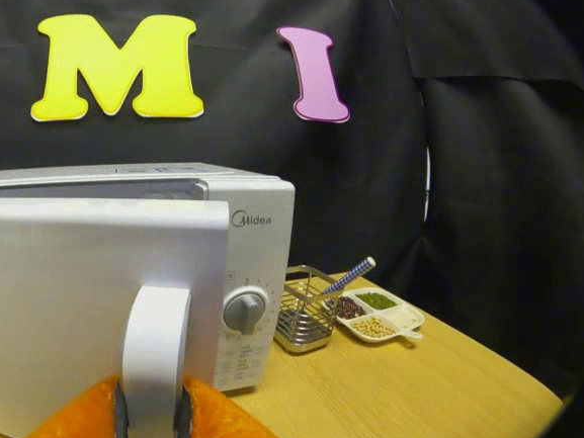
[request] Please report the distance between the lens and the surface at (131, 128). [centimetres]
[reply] 54 cm
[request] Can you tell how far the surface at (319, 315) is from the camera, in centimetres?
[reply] 42 cm
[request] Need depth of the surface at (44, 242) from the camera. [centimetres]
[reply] 9 cm
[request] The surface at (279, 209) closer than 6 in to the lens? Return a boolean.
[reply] false
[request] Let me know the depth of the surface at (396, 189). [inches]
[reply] 35 in
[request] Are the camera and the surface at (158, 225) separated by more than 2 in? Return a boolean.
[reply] true
